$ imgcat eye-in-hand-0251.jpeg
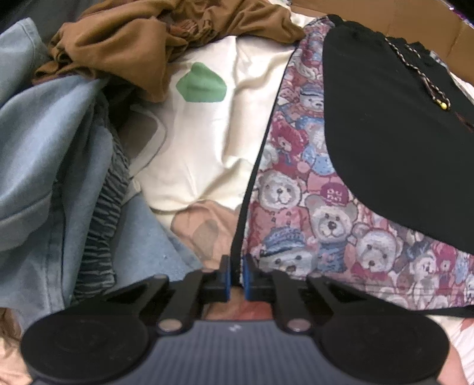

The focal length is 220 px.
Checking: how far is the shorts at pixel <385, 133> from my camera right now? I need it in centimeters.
20.0
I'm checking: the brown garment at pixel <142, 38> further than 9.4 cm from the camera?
Yes
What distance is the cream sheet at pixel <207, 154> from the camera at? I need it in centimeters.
19.4
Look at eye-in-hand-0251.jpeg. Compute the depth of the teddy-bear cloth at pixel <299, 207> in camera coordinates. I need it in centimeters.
16.9
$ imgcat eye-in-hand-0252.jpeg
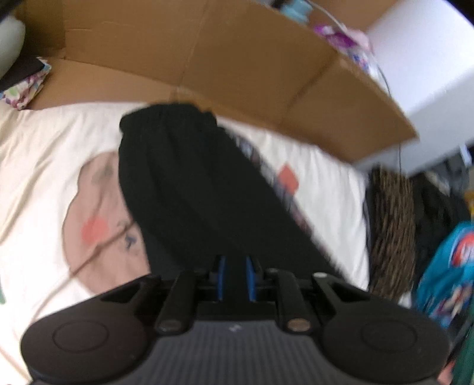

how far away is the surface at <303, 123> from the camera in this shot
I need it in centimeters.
40.1
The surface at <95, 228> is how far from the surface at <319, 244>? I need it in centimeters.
32.5
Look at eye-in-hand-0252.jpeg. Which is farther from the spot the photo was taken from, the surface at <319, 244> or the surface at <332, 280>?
surface at <319, 244>
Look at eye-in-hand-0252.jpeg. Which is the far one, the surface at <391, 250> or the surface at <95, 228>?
surface at <391, 250>
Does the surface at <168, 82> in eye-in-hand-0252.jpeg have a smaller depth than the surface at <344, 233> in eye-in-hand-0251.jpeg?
No
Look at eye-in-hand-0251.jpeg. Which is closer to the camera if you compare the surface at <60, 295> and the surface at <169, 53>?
surface at <60, 295>
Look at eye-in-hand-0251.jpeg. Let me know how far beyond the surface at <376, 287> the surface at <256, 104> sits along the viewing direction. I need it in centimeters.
8.6
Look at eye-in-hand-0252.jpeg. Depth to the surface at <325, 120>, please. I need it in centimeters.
37.5
